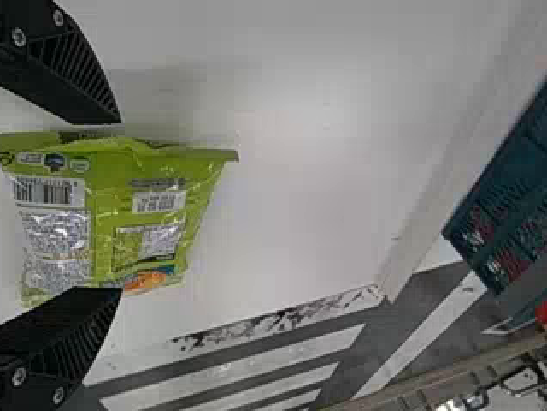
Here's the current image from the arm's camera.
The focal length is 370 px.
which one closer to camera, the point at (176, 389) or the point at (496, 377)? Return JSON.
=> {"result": "point at (176, 389)"}
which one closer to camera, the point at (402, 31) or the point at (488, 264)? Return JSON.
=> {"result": "point at (402, 31)"}
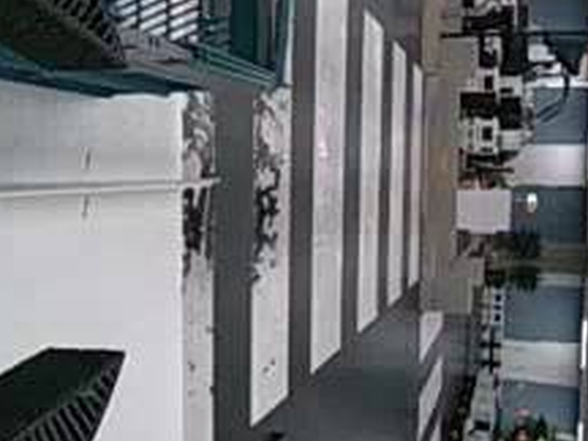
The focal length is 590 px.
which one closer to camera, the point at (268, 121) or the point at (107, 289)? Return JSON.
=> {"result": "point at (107, 289)"}
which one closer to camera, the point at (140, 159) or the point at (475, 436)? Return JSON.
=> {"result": "point at (140, 159)"}
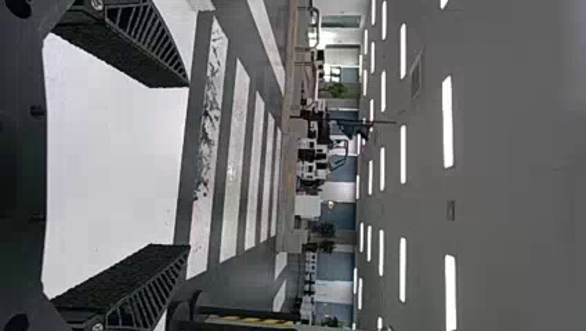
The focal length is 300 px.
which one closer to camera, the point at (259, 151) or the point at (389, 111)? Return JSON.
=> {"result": "point at (259, 151)"}
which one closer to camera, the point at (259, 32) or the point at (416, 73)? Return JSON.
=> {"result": "point at (259, 32)"}
